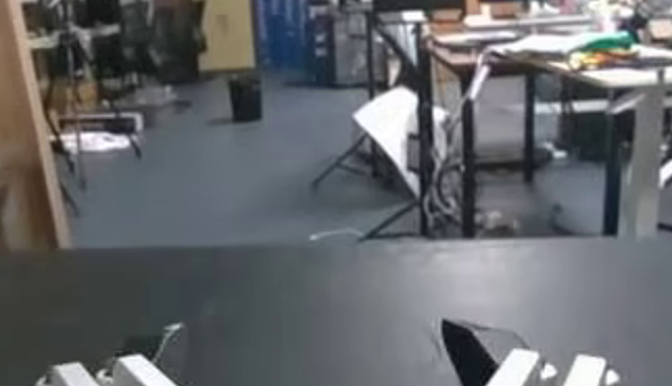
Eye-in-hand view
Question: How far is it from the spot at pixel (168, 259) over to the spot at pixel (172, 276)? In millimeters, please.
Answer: 43 millimeters

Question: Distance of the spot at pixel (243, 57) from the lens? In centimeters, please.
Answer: 764.2 centimeters

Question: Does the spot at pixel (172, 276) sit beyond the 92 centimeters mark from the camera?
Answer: no

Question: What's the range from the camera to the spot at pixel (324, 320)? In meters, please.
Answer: 0.573 meters

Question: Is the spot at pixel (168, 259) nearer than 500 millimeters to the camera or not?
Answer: no

